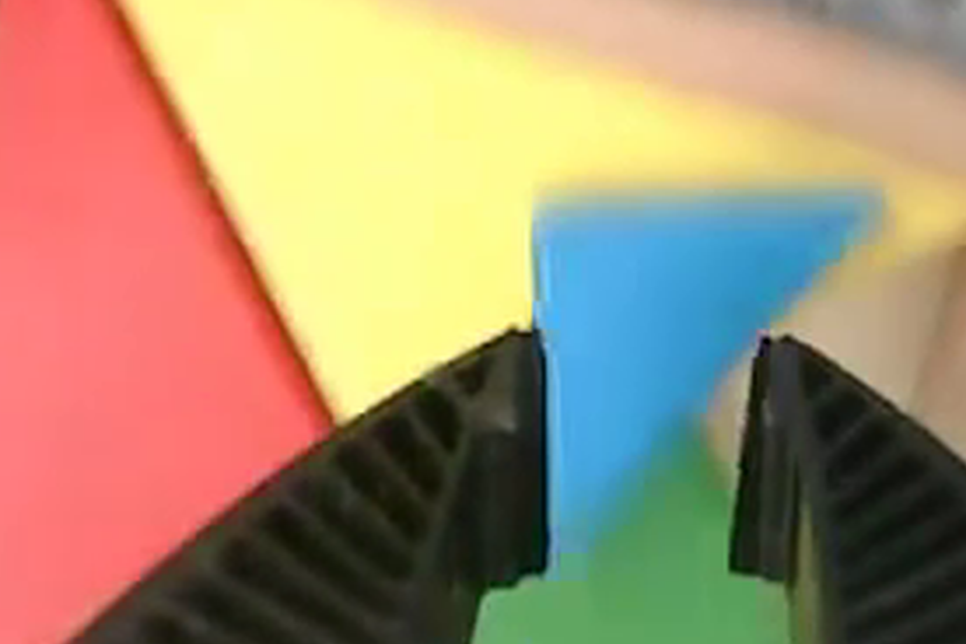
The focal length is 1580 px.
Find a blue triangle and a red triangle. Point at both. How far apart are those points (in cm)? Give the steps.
Blue triangle: pixel (656, 288), depth ~ 16.0 cm
Red triangle: pixel (96, 376), depth ~ 15.9 cm
Offset in the image plane ~ 5.7 cm
Depth offset = 16.0 - 15.9 = 0.1 cm
Total distance = sqrt(offset in the image plane**2 + depth offset**2) = sqrt(5.7**2 + 0.1**2) = 5.7 cm
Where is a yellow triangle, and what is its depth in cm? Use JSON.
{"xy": [383, 134], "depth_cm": 15.9}
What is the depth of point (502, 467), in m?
0.111
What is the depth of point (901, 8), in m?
0.167
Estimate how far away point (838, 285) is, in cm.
16.3
